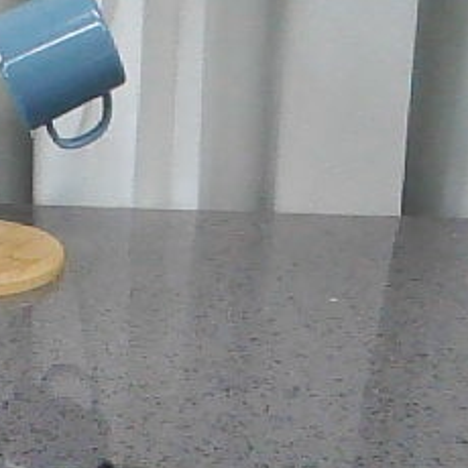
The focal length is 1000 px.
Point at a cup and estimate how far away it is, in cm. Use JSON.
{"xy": [49, 47], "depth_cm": 56.2}
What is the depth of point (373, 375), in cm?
48.5
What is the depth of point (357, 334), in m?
0.535
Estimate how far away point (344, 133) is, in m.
0.736
